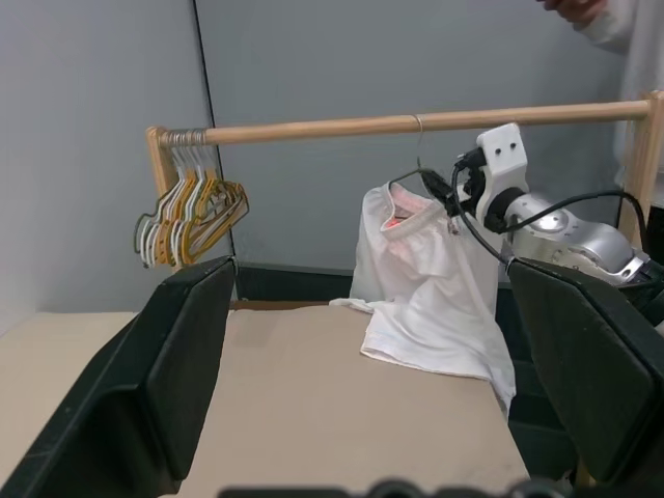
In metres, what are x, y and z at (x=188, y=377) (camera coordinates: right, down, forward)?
(-0.025, 0.023, 0.073)

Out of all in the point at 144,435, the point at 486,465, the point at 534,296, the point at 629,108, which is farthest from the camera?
the point at 629,108

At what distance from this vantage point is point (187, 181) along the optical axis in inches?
26.63

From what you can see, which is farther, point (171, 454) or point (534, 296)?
point (534, 296)

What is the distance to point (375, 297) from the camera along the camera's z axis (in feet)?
2.39

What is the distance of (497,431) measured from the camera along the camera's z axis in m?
0.43

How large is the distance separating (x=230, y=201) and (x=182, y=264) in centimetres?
24.0

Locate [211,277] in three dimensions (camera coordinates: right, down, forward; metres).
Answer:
(-0.025, 0.006, 0.087)

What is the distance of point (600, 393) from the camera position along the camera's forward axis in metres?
0.07

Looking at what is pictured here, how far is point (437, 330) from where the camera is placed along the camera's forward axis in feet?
1.97

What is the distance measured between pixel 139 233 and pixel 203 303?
0.60 metres

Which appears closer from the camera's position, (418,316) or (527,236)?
(527,236)

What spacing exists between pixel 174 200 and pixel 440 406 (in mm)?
487

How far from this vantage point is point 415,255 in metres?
0.65

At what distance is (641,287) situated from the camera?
0.33 m

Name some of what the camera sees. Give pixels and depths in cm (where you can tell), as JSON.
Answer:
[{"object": "white shorts", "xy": [425, 280], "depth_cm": 65.0}, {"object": "thin wire hanger", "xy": [418, 161]}, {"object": "wooden rail", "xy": [310, 130], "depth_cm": 65.7}]

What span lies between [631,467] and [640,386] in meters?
0.01

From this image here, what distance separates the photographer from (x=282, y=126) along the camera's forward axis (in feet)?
2.15
